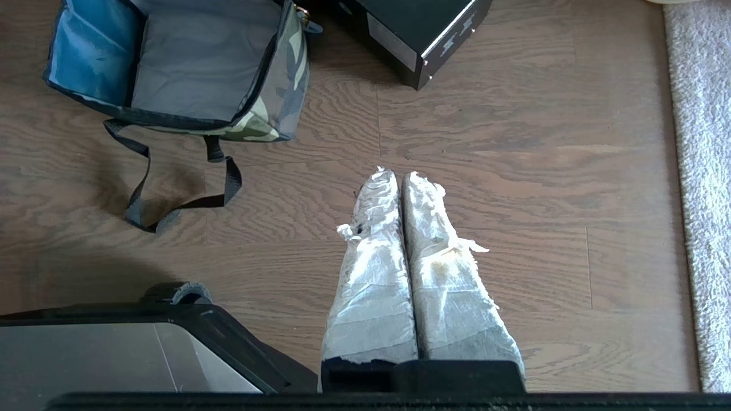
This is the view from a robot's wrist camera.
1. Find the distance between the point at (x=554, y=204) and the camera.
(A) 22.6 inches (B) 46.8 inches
(A)
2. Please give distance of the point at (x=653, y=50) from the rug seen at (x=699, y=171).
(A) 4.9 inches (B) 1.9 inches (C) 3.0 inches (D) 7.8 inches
(D)
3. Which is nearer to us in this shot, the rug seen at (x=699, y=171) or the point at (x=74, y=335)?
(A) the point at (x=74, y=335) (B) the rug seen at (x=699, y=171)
(A)
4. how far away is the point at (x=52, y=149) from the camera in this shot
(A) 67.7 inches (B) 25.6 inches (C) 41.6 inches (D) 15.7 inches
(B)
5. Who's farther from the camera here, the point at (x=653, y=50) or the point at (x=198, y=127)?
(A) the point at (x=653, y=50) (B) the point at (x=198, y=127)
(A)
